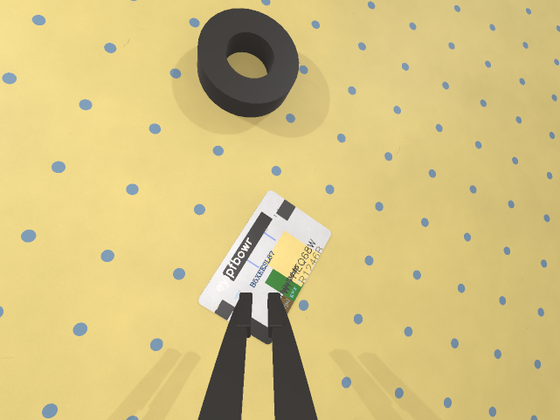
Looking through the camera, the card seen at <266, 262> is about 18.8 centimetres away.
Of the point at <294, 14> and the point at <327, 417>, the shallower in depth is the point at <327, 417>.
The range from the camera to the point at <434, 209> is 23.4 centimetres.
Seen from the camera, the point at <362, 370> lies at a depth of 19.6 centimetres.
From where the picture was taken, the point at <280, 284> is about 18.8 centimetres away.
The point at <434, 209> and the card seen at <266, 262> sit about 14.3 centimetres from each other.
The point at <207, 17> appears at a camera distance of 20.4 centimetres.
The point at <178, 80> is at a depth of 19.1 centimetres.
